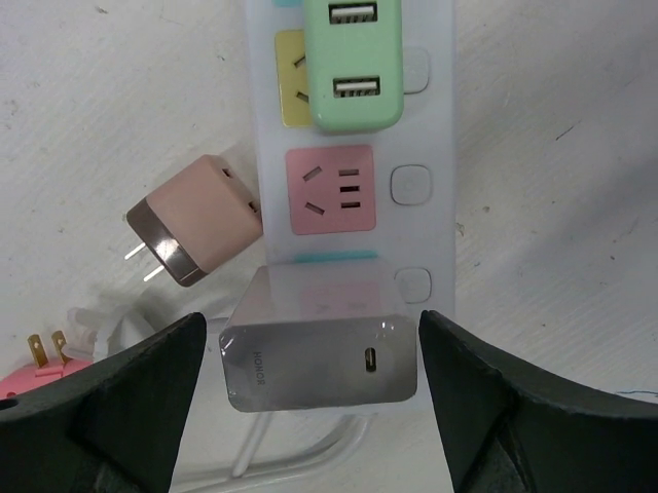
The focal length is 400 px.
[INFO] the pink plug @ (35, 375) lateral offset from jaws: 0.139 m left.
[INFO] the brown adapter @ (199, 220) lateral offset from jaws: 0.047 m left.
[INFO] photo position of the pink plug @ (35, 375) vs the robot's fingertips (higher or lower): Lower.
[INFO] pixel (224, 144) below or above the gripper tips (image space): Above.
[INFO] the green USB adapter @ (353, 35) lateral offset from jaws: 0.013 m right.
